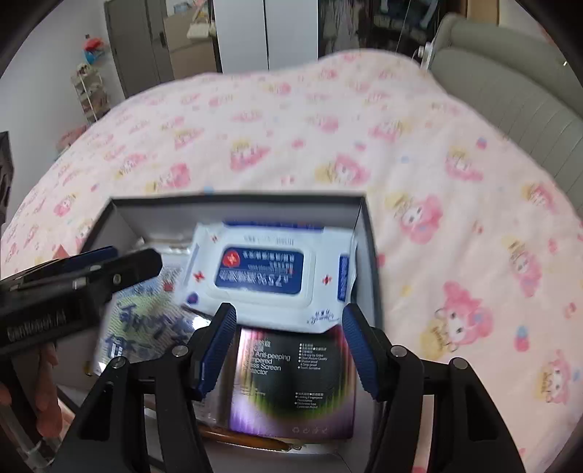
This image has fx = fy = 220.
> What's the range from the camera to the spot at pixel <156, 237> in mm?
255 mm
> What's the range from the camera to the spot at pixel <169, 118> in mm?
542 mm
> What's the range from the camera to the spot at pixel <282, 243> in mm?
197 mm
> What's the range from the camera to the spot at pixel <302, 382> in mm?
157 mm
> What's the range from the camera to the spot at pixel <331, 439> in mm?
128 mm
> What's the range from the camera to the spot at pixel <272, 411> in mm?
144 mm
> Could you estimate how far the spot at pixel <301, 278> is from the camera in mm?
178 mm
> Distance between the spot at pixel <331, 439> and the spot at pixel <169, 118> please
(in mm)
805 mm
